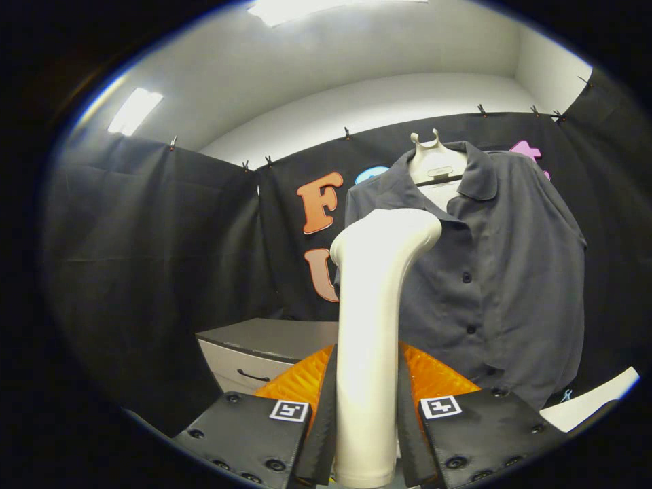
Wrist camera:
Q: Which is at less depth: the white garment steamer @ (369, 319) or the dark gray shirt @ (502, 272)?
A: The white garment steamer, I think.
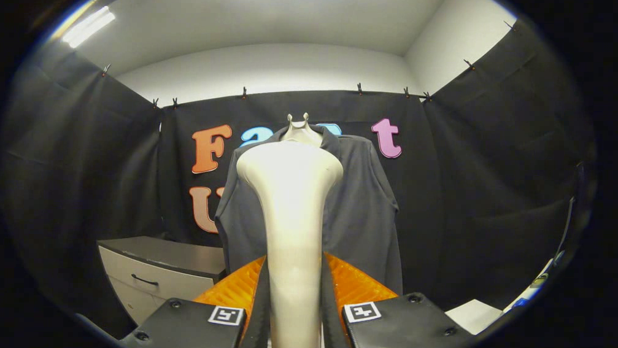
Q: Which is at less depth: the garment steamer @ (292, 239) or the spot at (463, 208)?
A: The garment steamer @ (292, 239), I think.
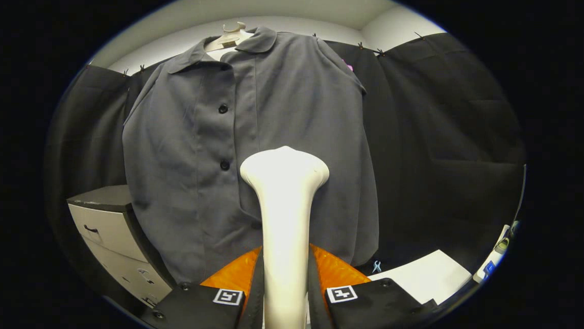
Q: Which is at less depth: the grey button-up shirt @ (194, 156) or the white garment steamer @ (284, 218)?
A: The white garment steamer, I think.
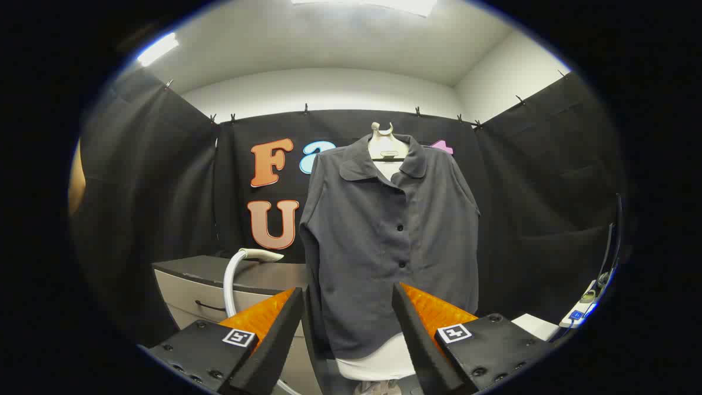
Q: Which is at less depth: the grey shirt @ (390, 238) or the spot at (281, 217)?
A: The grey shirt @ (390, 238), I think.
